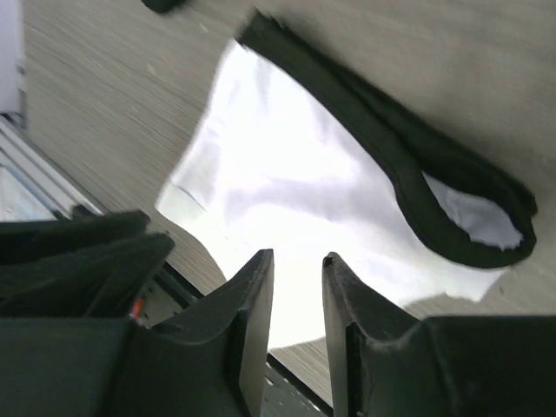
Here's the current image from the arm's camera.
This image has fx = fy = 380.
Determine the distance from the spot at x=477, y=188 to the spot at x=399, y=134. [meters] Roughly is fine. Best guess: 0.05m.
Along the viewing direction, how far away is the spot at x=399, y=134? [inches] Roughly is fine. Estimated at 8in.
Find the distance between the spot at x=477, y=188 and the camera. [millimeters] The camera is 169mm from the spot at x=477, y=188.
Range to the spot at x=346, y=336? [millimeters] Looks like 74mm.
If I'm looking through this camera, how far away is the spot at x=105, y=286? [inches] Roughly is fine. Approximately 8in.
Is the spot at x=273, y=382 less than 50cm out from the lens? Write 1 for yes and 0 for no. 1
